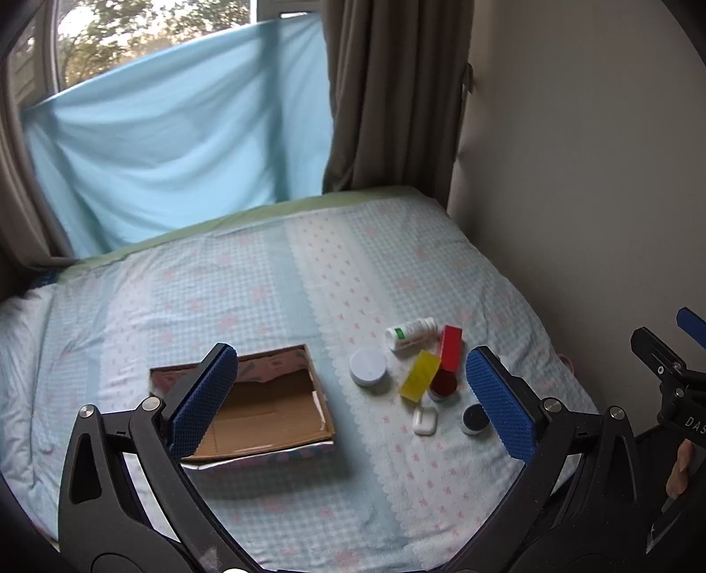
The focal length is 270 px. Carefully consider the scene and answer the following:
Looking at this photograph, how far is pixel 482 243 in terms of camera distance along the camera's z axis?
94.1cm

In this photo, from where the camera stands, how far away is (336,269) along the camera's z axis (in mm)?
685

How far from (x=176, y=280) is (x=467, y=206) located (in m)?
1.025

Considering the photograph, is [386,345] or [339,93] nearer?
[386,345]

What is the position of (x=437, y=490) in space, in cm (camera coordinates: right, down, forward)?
(14.9, 38.7, 34.1)

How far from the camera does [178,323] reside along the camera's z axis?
55.0 centimetres

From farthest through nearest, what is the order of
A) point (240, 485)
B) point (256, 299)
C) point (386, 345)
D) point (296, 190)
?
point (296, 190) > point (256, 299) > point (386, 345) > point (240, 485)

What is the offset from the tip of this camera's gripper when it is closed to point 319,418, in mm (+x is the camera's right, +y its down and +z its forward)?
(-60, 236, 312)

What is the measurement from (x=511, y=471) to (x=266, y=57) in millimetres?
1283

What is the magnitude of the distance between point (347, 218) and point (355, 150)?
24.2 cm

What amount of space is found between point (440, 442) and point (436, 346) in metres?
0.212

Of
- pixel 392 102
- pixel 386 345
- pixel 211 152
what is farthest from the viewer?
pixel 211 152

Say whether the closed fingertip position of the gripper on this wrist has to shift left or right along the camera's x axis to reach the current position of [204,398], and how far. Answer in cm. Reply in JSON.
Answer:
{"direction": "left", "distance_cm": 5.2}

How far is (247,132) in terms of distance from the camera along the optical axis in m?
0.838

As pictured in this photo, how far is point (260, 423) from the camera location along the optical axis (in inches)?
16.72

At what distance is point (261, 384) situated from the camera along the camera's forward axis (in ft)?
1.569

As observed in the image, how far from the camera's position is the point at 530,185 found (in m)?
0.658

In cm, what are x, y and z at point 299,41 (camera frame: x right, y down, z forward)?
(-18.0, -77.0, 66.1)

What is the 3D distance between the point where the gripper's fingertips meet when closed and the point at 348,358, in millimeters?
428

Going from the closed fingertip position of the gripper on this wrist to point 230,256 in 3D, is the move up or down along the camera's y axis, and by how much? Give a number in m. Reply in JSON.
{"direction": "up", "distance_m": 0.072}

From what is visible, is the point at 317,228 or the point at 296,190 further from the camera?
the point at 296,190

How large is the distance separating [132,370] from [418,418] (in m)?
0.642

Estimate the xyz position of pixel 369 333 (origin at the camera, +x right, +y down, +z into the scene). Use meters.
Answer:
(0.036, 0.135, 0.572)

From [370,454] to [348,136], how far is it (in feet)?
2.808

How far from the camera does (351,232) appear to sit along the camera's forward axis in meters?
0.776

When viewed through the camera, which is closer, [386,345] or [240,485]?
[240,485]

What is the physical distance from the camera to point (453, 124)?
2.650 feet
